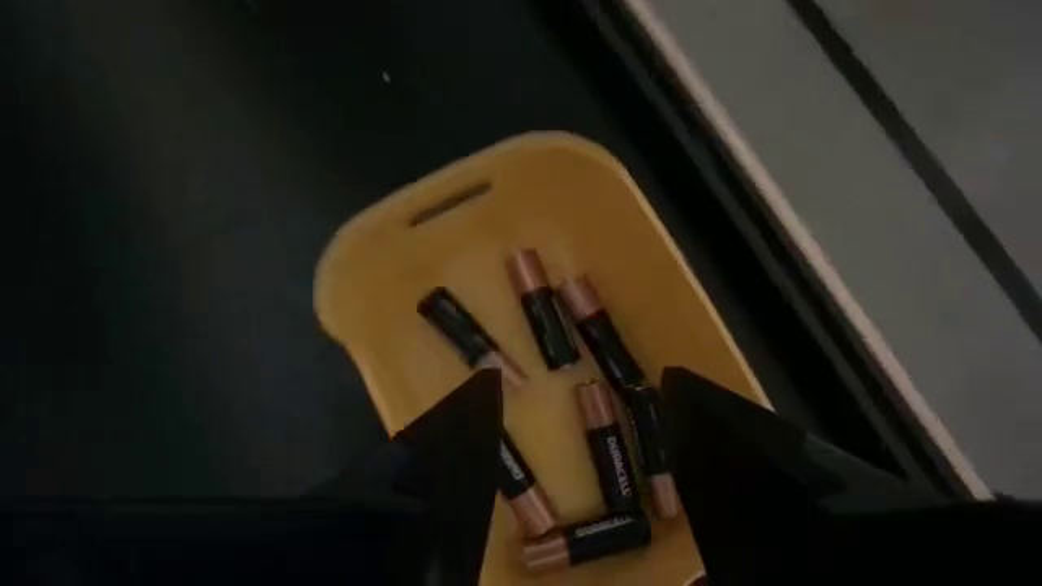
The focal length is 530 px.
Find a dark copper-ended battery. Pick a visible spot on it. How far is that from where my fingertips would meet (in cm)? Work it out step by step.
Where the fingertips would meet: pixel (577, 385), depth ≈ 10.9 cm
Dark copper-ended battery: pixel (526, 271), depth ≈ 21.0 cm
Forward = object depth − fingertip depth = 21.0 − 10.9 = 10.1 cm
Right of the fingertips ≈ -1.0 cm
Down from the fingertips ≈ -2.8 cm
Distance = √(forward² + right² + down²) = √(10.1² + (-1.0)² + (-2.8)²) = 10.5 cm
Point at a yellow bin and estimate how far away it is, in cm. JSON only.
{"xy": [541, 194], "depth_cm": 19.1}
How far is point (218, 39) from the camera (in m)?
0.227
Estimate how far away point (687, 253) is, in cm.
23.4
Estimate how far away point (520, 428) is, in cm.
20.7
